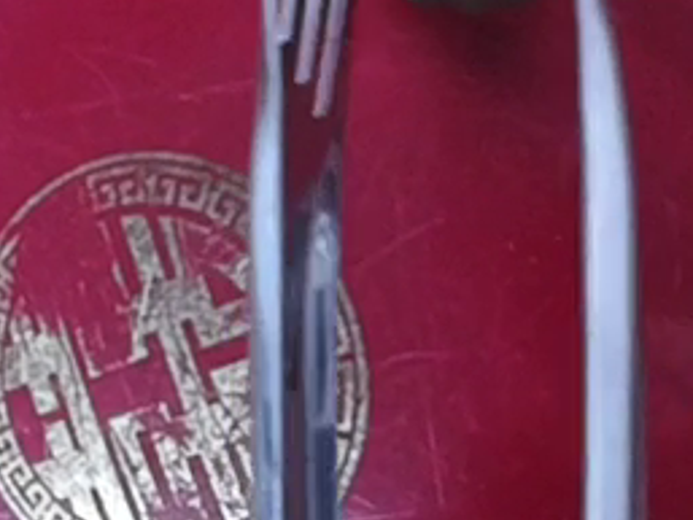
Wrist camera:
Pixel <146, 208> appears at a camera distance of 5.4 in.
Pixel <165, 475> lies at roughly 5.4 in from the camera.
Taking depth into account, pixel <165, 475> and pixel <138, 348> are 0.8 in apart.
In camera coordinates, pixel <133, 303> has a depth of 5.4 in.
